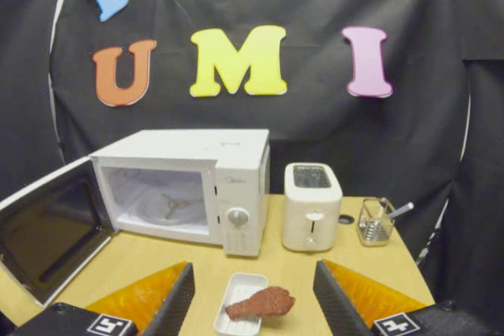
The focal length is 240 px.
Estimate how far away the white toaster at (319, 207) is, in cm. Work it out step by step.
Real span ≈ 11.5 cm
Edges: (285, 206), (340, 208)
Span in pixels = sqrt((340 - 285)^2 + (208 - 206)^2) = 55 px
Distance = focal length * real span / span in pixels = 240 * 11.5 / 55 = 50.2 cm
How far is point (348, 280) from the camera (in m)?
0.114
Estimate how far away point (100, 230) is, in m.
0.528
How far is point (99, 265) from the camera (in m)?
0.455
